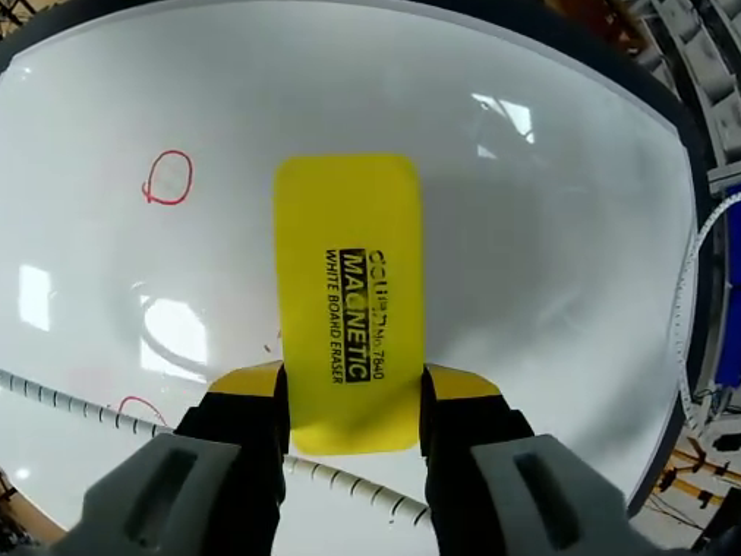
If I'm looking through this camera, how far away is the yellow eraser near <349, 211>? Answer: approx. 3.7 in
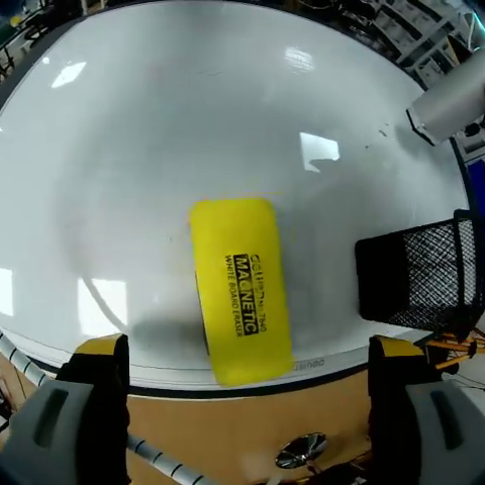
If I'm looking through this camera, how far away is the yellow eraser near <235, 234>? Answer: approx. 4.6 in
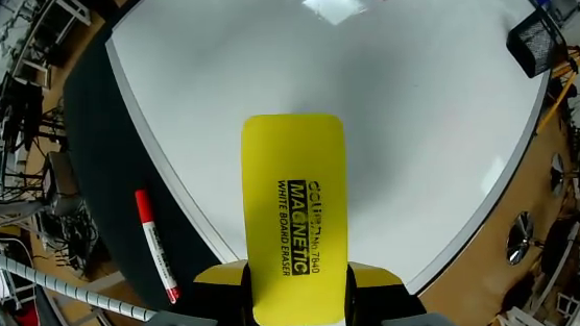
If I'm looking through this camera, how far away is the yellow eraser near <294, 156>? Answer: approx. 3.7 in
